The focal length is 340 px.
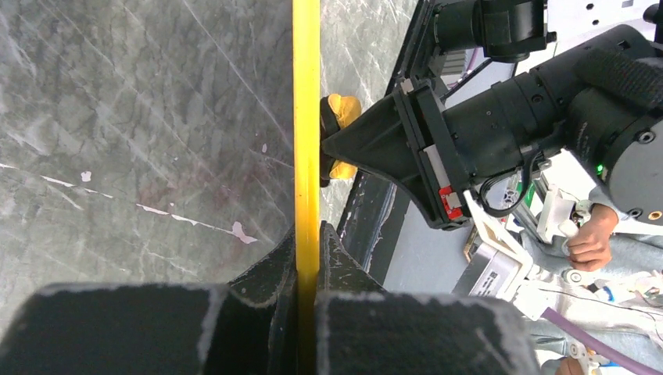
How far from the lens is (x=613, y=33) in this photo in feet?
0.589

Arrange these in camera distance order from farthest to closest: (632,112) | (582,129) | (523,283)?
(523,283), (582,129), (632,112)

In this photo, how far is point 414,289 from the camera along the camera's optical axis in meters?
0.555

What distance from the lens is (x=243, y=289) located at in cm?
7.6

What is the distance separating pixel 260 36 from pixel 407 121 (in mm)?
162

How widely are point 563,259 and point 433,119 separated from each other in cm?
107.4

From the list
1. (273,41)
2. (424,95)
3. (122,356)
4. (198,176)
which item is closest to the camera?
(122,356)

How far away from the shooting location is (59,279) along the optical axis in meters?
0.224

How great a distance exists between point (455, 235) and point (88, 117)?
0.588m

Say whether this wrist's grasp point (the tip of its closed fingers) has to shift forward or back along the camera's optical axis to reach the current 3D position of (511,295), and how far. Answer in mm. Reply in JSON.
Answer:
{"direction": "forward", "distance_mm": 36}

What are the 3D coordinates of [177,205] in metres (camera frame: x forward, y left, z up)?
(0.272, 0.124, -0.013)

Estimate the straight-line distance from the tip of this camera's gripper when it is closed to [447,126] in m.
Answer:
0.118

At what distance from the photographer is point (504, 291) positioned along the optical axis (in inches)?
7.28

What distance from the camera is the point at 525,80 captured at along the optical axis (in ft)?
0.653

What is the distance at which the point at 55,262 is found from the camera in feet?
0.727

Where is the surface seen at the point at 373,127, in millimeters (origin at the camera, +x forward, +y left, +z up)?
(259, -33, 47)

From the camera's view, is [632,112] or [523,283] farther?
[523,283]

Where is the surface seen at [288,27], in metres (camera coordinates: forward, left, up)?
(0.320, 0.040, 0.154)

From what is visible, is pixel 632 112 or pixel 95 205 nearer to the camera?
pixel 632 112

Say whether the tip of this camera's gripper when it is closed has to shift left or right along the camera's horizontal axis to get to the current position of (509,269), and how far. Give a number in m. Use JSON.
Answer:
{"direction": "right", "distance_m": 0.104}

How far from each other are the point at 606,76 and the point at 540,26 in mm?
265

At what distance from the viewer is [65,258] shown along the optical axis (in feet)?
0.739

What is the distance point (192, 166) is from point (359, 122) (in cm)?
14.0

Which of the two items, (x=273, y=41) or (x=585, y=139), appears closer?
(x=585, y=139)

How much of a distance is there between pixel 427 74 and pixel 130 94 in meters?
0.378

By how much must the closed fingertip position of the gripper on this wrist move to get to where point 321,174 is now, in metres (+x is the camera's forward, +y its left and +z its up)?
(0.132, 0.001, 0.030)

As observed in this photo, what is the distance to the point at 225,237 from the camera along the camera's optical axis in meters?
0.306
